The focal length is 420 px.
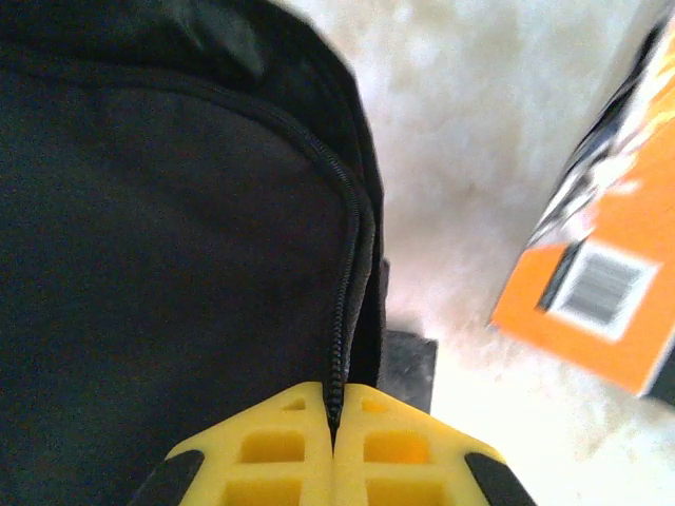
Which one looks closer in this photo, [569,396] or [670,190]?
[670,190]

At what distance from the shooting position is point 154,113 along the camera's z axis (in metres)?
0.217

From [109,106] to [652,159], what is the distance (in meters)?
0.249

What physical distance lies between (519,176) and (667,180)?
139mm

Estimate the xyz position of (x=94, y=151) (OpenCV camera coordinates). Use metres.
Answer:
(-0.122, -0.054, 0.212)

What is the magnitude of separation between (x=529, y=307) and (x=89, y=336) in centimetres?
20.3

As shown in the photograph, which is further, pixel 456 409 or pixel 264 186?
pixel 456 409

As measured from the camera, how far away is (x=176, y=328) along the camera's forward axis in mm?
204

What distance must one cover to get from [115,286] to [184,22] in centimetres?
13.6

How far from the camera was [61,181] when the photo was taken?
0.205 meters

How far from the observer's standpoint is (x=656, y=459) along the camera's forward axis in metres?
0.293

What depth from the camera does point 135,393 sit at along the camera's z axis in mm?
193

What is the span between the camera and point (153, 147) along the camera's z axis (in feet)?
0.708

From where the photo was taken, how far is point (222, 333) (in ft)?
0.675

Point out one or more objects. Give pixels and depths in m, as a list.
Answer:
- white barcode label [596, 290]: 0.169 m
- student bag [159, 265]: 0.209 m
- orange book [612, 337]: 0.168 m

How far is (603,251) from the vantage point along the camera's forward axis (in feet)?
0.548

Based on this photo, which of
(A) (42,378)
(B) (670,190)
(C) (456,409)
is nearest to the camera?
(B) (670,190)

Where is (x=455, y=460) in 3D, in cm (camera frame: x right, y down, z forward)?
(1.9, 3.0, 6.2)
